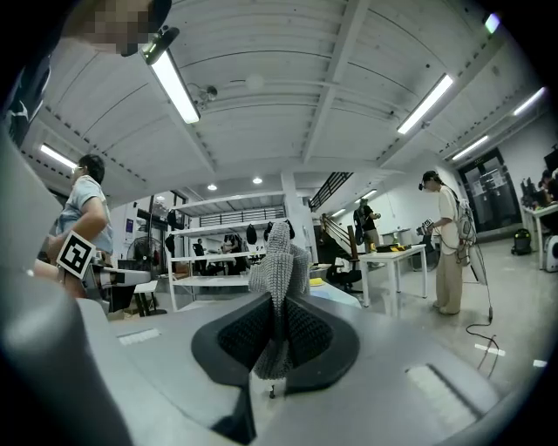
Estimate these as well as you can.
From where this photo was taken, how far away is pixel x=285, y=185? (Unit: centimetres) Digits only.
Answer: 259.3
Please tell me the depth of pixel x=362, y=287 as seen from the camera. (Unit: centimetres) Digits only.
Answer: 224.1
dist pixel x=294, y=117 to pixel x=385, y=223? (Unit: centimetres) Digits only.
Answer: 465.8
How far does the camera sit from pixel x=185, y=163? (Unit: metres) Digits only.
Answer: 2.294
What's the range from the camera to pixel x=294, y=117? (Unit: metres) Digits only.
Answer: 1.777
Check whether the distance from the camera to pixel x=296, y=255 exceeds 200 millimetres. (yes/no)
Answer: No.
